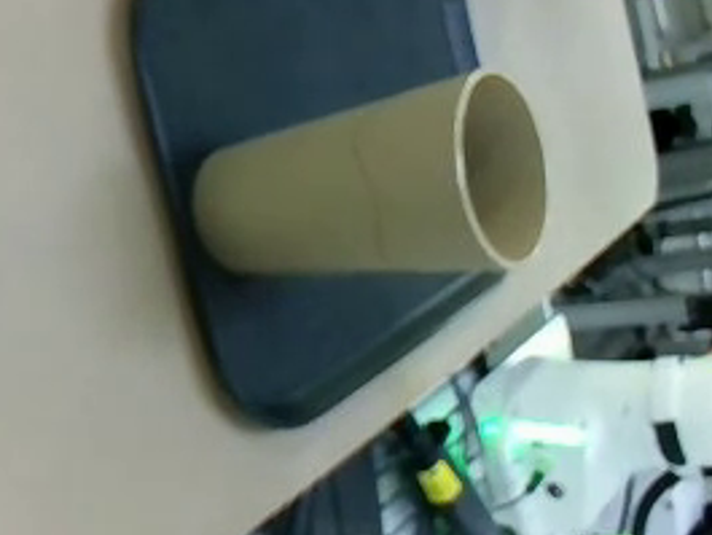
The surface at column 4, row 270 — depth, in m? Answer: Around 0.390 metres
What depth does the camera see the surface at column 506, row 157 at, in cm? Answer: Around 44.9 centimetres
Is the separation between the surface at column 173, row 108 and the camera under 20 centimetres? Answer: No
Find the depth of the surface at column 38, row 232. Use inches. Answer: Around 16.0 inches
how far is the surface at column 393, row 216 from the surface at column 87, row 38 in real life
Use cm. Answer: Around 16.6 centimetres
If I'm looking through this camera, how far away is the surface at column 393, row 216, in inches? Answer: Around 15.9 inches
